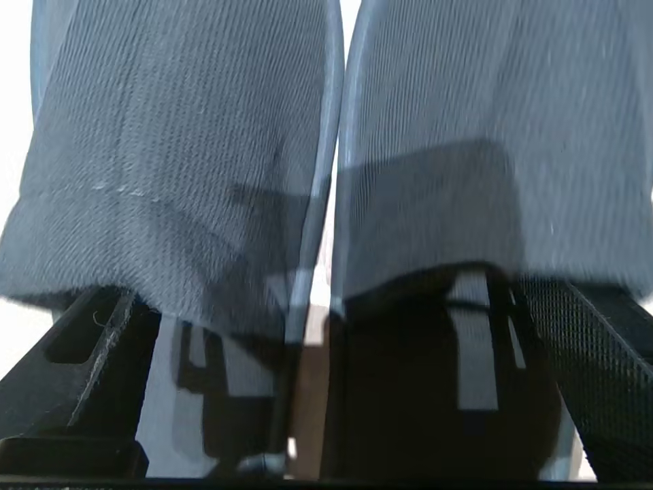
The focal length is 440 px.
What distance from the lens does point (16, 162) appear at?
15.3 centimetres

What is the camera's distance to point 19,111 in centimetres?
15.2

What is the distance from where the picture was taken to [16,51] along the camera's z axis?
5.92 inches

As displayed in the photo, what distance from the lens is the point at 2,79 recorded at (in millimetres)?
151

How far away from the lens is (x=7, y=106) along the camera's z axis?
15.1cm
